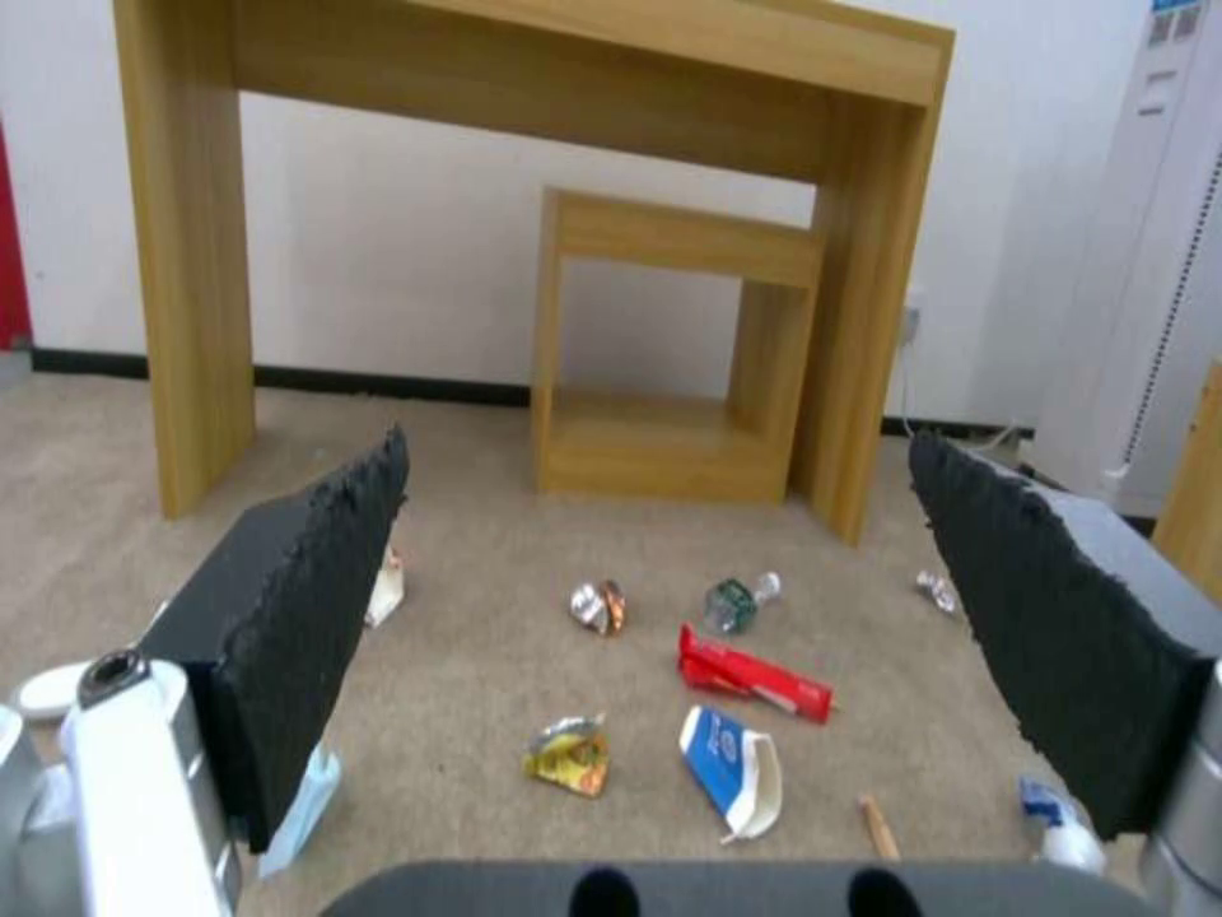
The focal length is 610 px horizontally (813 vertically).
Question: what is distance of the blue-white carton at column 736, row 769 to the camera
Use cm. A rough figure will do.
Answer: 70 centimetres or so.

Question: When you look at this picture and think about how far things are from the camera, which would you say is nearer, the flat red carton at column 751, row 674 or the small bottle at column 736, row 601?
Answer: It looks like the flat red carton is nearer.

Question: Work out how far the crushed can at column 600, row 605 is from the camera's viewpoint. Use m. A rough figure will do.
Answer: The crushed can at column 600, row 605 sits about 0.94 metres away.

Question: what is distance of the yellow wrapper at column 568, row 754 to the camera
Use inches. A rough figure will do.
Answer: Maybe 28 inches.

